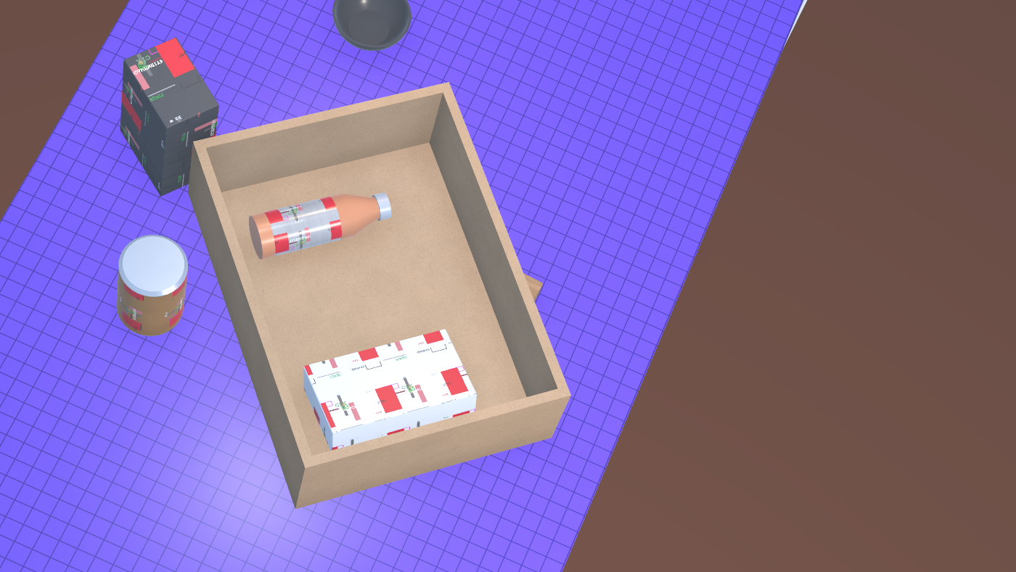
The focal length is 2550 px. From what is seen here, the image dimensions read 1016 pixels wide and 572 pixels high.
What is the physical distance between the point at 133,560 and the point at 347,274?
415mm

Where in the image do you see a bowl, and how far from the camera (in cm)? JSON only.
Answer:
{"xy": [371, 22], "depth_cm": 303.8}

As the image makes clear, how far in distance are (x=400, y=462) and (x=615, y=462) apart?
1164 millimetres

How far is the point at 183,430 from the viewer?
2.779 metres

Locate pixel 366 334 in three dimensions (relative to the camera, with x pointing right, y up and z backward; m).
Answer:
(-0.158, -0.055, -2.861)

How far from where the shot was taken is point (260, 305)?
2.726 metres

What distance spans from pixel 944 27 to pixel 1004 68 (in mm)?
122

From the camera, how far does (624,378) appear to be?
9.487 feet

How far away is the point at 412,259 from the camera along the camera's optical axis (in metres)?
2.911

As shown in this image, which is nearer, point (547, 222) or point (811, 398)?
point (547, 222)

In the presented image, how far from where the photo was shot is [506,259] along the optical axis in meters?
2.801

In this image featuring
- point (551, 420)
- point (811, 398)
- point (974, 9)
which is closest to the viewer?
point (551, 420)

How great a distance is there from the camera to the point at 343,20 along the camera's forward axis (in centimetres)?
302.7

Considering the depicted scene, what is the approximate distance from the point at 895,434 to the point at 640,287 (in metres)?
1.138

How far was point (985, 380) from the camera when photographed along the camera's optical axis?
4033mm

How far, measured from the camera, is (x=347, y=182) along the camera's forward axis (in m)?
2.941

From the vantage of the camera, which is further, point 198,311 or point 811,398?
point 811,398

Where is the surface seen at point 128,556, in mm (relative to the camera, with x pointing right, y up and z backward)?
(-403, -287, -2707)
